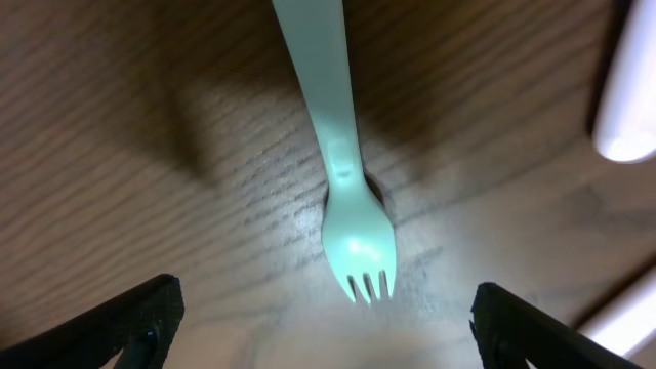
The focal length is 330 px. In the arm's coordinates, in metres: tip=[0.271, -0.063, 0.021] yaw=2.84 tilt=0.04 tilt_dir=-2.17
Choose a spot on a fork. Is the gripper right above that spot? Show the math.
Fork: pixel (359, 242)
Going straight down, the gripper lands at: (324, 247)
Error right in the picture ≈ 0.012 m
Error up in the picture ≈ 0.004 m
Picture right, in the arm's axes = (cos(yaw), sin(yaw)) = (cos(2.84), sin(2.84)) = (-0.955, 0.297)
Picture up, in the arm's axes = (-sin(yaw), cos(yaw)) = (-0.297, -0.955)
Move = error right · picture right + error up · picture up = 0.012 · (-0.955, 0.297) + 0.004 · (-0.297, -0.955) = (-0.013, 0.000) m
Target = tip + move = (0.271, -0.063) + (-0.013, 0.000) = (0.258, -0.063) m
Length of the move = √((-0.013)² + 0.000²) = 0.013 m
Lined up (within 0.02 m)? 0.013 < 0.02, so yes
